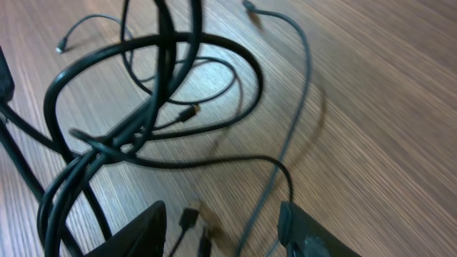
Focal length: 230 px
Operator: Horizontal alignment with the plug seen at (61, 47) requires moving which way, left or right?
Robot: Left
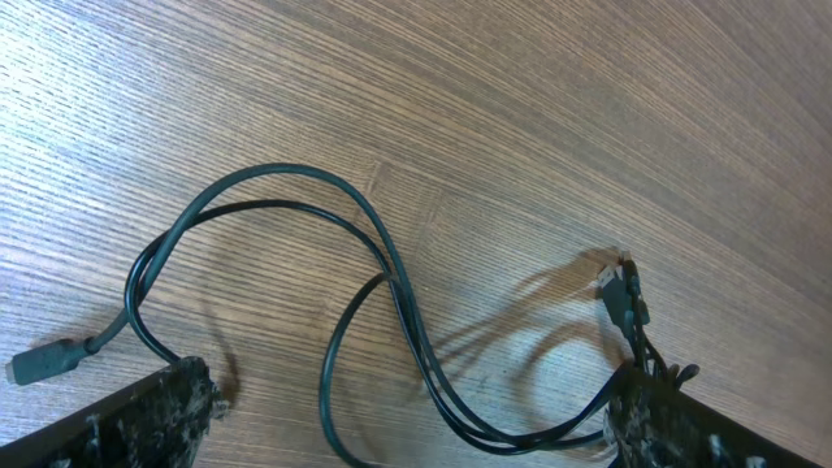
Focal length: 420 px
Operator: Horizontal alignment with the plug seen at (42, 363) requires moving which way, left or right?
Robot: Left
